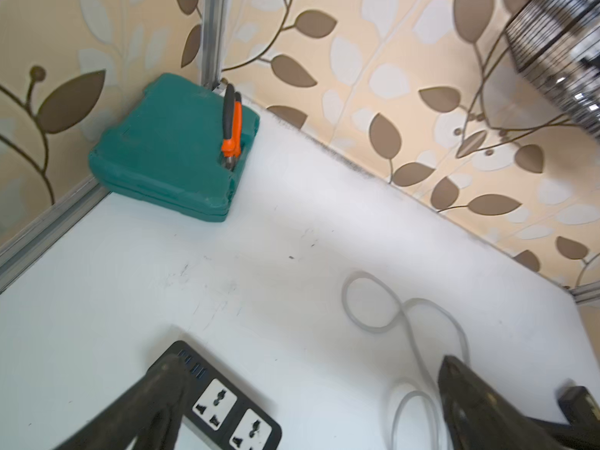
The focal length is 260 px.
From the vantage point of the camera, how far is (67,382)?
283mm

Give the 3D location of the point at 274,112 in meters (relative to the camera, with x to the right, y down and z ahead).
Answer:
(-0.062, -0.263, 0.645)

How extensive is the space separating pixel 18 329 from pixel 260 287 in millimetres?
267

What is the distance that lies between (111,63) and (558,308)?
1.089 m

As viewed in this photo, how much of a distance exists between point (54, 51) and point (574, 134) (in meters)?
0.834

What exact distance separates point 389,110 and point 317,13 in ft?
0.753

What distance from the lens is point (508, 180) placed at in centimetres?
57.5

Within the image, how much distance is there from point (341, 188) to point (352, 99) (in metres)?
0.187

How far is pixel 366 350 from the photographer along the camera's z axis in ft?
1.353

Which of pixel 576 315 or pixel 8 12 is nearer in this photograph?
pixel 8 12

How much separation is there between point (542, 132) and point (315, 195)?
474 mm

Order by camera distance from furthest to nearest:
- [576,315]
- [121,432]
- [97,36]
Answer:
[576,315] > [97,36] > [121,432]

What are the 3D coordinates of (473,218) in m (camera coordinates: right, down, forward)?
(0.470, -0.015, 0.672)

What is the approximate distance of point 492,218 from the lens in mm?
652

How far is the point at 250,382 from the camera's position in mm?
338

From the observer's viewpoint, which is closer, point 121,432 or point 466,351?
point 121,432

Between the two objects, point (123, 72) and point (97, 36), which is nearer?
point (97, 36)

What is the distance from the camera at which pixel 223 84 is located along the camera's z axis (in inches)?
24.83

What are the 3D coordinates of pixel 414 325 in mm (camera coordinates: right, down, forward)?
(213, 175, 468)

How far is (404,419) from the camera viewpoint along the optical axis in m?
0.380

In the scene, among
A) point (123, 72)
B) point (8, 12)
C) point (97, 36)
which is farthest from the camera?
point (123, 72)

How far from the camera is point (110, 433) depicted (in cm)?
6.1

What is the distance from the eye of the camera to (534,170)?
544mm
